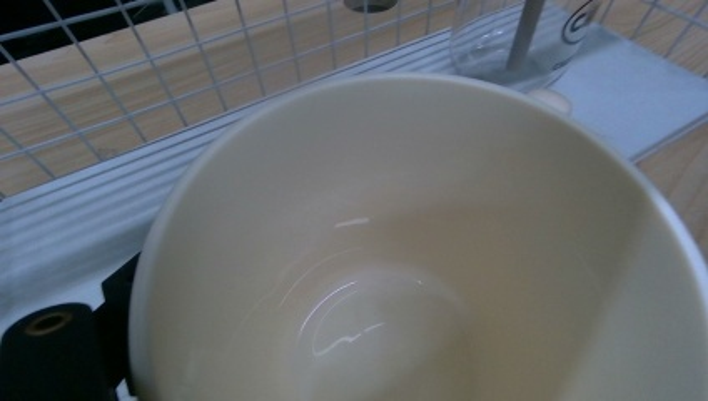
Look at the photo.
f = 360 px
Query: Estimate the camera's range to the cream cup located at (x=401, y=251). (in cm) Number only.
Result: 12.9
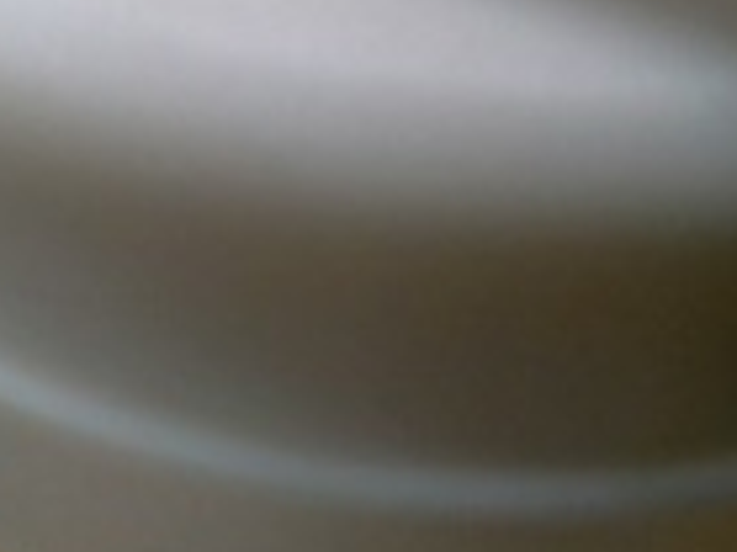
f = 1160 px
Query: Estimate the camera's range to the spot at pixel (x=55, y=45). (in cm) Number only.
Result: 4.2
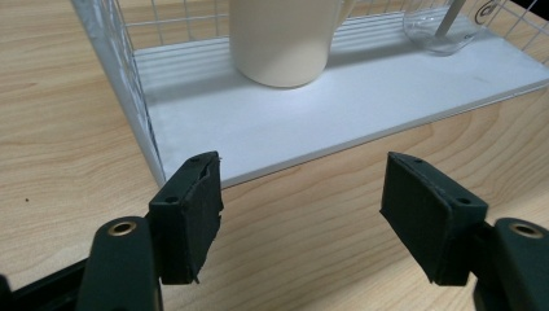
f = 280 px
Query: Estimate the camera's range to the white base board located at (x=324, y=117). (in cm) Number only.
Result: 22.0
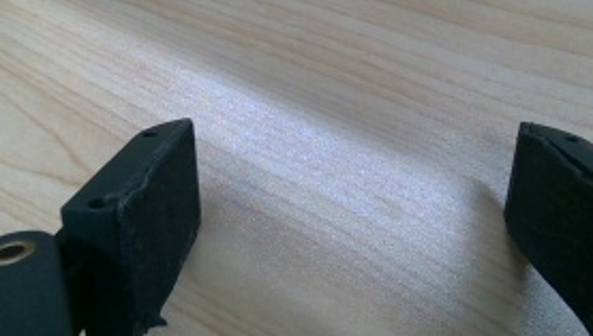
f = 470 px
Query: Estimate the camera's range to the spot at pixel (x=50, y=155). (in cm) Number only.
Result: 11.5
